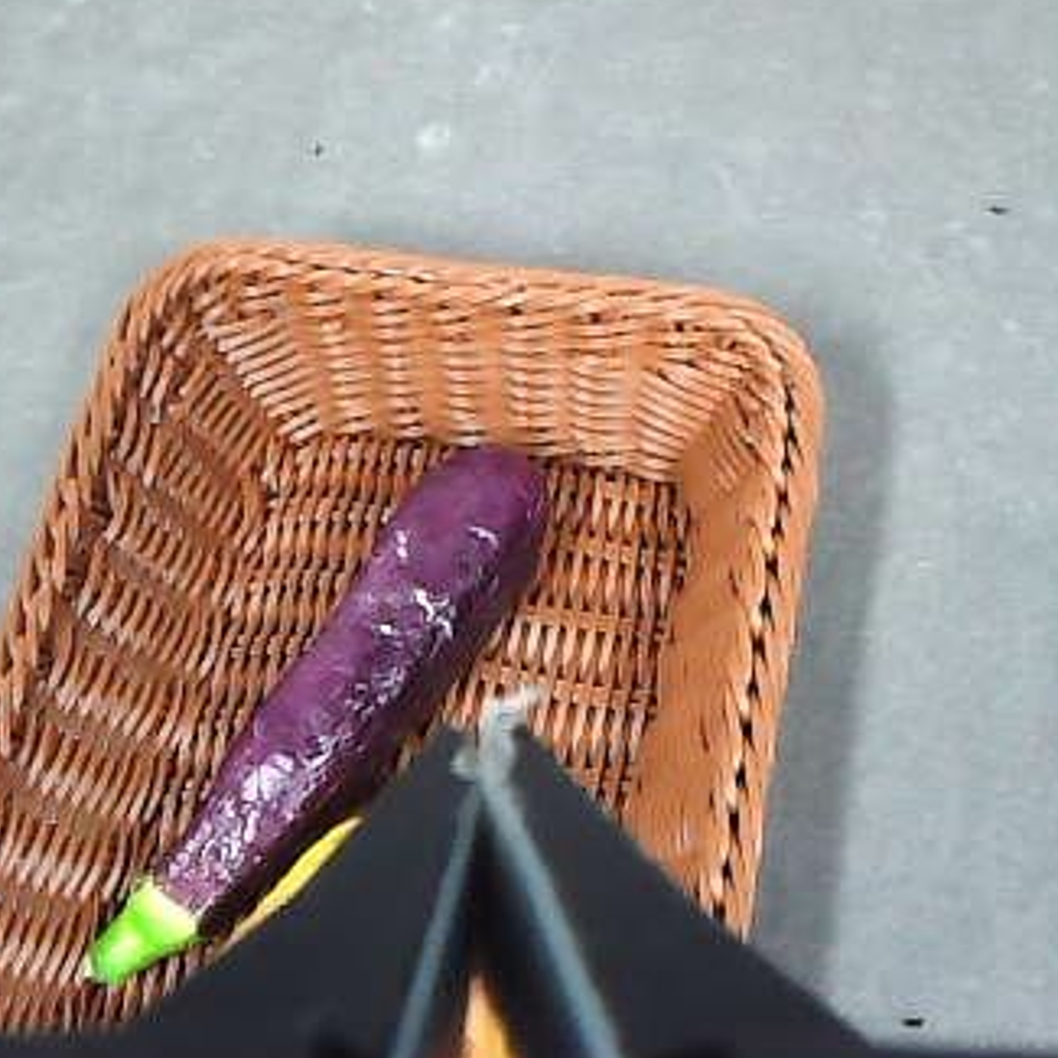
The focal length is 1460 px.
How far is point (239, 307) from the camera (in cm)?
41.1
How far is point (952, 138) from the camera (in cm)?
47.3
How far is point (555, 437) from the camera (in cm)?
42.7
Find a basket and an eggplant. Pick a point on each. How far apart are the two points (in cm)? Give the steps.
Basket: at (721, 577), depth ≈ 37.7 cm
Eggplant: at (353, 682), depth ≈ 36.9 cm
Gap across the image ≈ 9.7 cm
Depth gap = 37.7 - 36.9 = 0.8 cm
Distance = sqrt(gap across the image^2 + depth gap^2) = sqrt(9.7^2 + 0.8^2) = 9.7 cm
